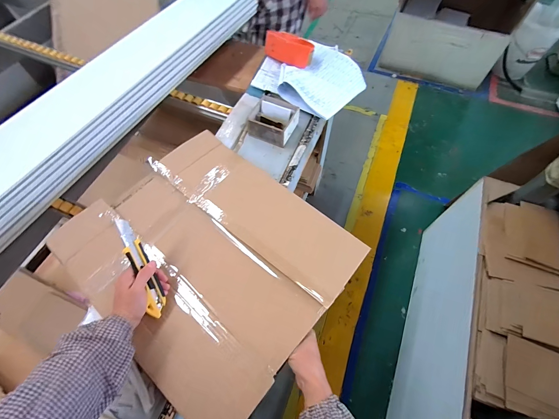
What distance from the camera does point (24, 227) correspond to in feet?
2.006

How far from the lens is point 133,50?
2.584ft

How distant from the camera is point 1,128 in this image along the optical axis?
609 mm

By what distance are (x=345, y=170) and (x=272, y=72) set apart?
0.939 m

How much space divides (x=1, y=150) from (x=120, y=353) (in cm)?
59.8

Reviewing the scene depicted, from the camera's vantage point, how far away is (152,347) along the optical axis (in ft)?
1.469

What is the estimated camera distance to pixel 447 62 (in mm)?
1966

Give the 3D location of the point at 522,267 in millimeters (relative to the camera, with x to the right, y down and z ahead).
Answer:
(698, 167, 766)

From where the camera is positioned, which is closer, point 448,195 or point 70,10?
point 70,10

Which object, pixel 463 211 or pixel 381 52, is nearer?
pixel 463 211

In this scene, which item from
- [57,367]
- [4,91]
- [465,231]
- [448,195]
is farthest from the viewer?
[448,195]

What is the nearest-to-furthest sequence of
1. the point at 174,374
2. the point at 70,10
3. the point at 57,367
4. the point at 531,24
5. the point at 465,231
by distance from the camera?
the point at 57,367 < the point at 174,374 < the point at 465,231 < the point at 70,10 < the point at 531,24

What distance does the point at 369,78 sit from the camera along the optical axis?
218.3 cm

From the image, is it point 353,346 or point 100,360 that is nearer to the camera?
point 100,360

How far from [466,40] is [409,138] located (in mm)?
780

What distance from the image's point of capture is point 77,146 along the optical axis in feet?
2.033

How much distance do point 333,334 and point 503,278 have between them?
2.250 ft

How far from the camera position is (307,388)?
391 mm

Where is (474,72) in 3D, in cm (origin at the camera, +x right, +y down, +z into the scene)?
(138.8, -97.9, 191.4)

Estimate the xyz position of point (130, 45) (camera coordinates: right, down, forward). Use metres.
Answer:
(-0.429, -0.474, 0.776)

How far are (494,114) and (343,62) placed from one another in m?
1.693

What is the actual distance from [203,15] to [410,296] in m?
1.449

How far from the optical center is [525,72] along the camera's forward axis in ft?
6.696
